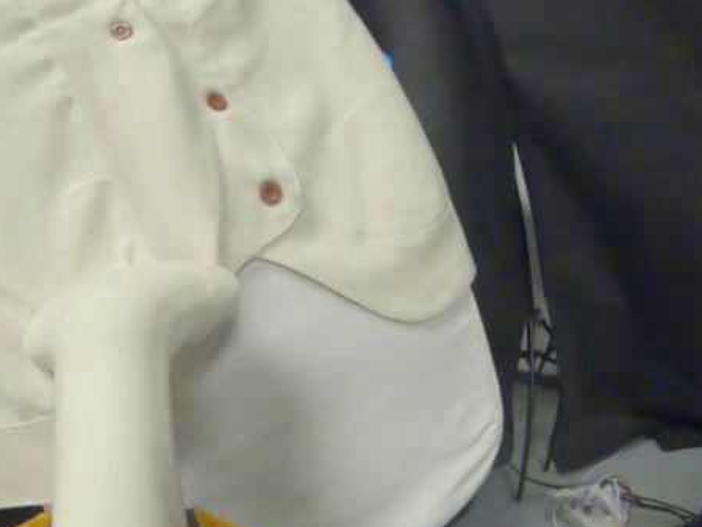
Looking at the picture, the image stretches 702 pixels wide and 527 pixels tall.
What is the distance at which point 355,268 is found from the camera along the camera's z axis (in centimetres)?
33.6

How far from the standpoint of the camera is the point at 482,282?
957mm

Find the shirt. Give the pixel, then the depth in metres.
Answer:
(57, 127), 0.251 metres

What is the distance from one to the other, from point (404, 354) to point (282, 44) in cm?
26.1

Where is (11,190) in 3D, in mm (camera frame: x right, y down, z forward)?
(-180, -51, 233)

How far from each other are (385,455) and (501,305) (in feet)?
2.373

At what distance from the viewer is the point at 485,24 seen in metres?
0.879

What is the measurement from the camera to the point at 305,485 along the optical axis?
0.312 meters

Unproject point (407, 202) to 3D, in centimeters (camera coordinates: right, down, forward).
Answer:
(4.2, -4.8, 35.9)

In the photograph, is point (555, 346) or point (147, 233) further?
point (555, 346)

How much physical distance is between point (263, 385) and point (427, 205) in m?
0.182

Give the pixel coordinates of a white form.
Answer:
(369, 427)

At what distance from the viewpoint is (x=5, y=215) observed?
0.753ft

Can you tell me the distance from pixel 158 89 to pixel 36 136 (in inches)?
3.29

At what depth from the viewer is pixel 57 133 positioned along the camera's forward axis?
250mm

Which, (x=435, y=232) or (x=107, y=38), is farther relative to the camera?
(x=435, y=232)

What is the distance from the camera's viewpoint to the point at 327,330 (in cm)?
32.6

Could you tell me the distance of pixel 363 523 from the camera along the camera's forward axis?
0.340 metres

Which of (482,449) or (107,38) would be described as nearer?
(107,38)
